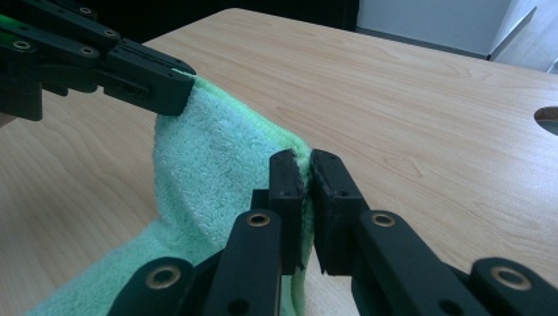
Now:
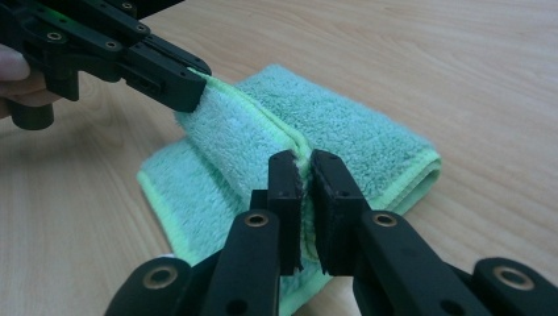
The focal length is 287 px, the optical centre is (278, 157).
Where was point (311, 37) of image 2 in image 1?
hidden
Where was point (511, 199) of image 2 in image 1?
out of view
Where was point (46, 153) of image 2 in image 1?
out of view
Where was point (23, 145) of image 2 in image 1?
out of view
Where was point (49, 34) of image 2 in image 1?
moved
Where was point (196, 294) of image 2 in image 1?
on the gripper
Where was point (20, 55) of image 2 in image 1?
out of view
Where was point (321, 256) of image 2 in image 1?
on the gripper
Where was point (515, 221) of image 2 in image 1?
out of view
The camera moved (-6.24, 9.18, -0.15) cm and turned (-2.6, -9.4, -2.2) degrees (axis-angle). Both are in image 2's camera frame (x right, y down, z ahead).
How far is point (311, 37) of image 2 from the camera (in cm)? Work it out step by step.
Same point in image 1: hidden, so can't triangulate
Estimated depth ≈ 28.6 cm
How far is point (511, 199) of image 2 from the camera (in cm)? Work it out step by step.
Same point in image 1: out of view, so can't triangulate
Estimated depth ≈ 13.1 cm
